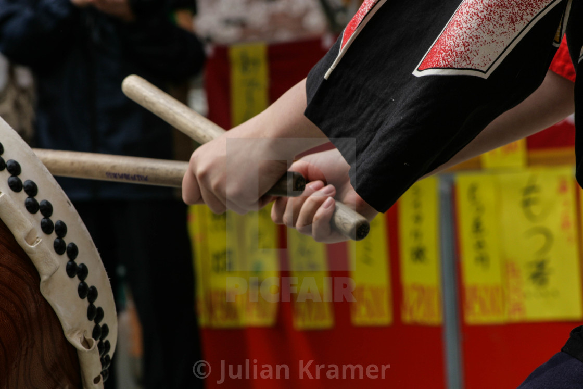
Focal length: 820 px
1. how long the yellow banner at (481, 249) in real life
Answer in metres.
0.33 m
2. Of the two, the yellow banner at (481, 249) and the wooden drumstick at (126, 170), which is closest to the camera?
The wooden drumstick
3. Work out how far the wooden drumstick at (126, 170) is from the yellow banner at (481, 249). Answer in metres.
0.99 m
